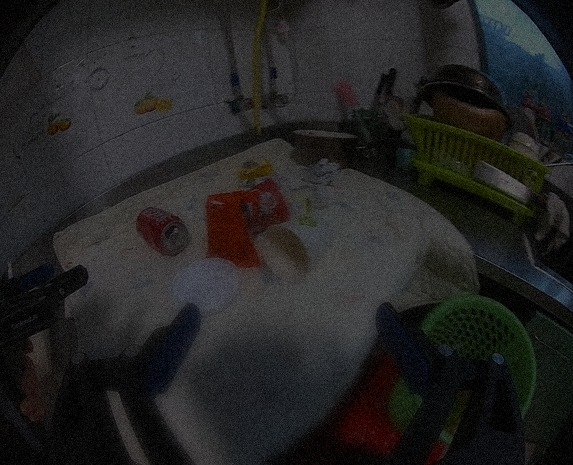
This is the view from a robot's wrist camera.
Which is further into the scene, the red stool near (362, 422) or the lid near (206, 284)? red stool
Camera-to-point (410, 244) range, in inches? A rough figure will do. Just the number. 12
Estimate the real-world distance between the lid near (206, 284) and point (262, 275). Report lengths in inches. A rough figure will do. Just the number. 3
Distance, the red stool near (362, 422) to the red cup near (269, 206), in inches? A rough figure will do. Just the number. 19
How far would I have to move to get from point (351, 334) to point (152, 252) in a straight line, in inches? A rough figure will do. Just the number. 14
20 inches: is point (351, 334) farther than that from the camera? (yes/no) No.
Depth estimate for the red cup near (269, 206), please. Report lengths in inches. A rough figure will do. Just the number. 13
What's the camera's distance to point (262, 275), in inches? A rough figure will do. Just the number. 11
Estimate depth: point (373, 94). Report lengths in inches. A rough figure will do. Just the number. 26
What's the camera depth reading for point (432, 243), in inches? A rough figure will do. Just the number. 13
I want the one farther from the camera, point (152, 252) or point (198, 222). point (198, 222)
